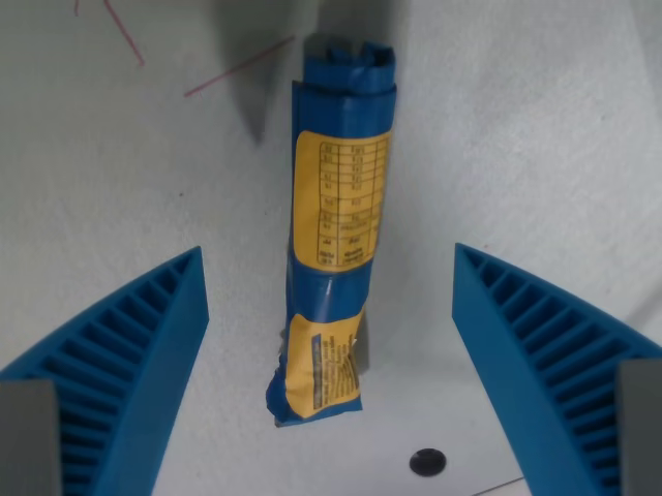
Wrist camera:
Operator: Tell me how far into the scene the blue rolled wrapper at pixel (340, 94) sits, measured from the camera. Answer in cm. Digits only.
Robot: 19.7
